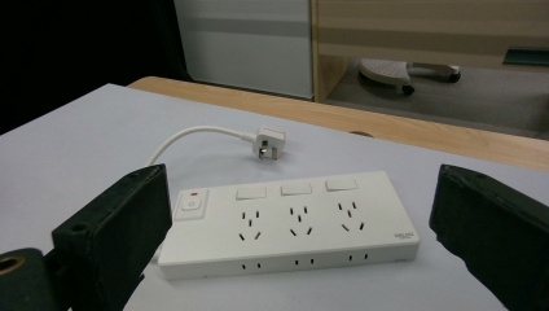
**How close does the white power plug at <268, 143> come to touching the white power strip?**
5.6cm

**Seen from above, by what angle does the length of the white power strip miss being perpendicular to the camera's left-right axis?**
87°

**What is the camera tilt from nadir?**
52°

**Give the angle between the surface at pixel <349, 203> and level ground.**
1°

